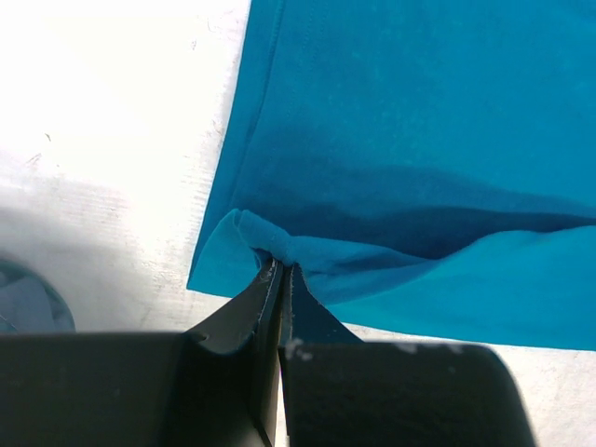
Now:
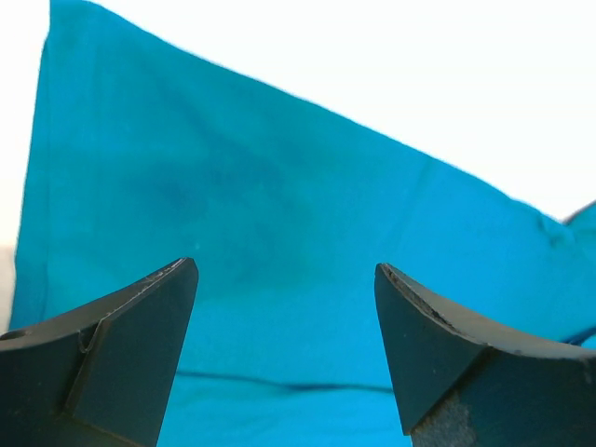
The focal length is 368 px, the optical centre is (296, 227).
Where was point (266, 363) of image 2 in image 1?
hidden
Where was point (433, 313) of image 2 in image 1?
on the gripper
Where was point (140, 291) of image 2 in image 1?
on the gripper
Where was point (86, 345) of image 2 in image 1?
on the gripper
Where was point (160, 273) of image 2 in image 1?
on the gripper
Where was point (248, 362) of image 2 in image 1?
hidden
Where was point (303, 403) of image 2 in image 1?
hidden
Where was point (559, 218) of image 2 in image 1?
out of view
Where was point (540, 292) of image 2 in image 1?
out of view
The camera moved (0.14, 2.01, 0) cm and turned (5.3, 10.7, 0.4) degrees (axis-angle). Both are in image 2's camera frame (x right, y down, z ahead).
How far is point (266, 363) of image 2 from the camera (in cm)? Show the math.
In image 1: hidden, so can't triangulate
Depth by eye: about 26.5 cm
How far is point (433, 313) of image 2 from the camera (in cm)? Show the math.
In image 1: it moves with the camera, so can't triangulate
Depth by eye: about 9.1 cm
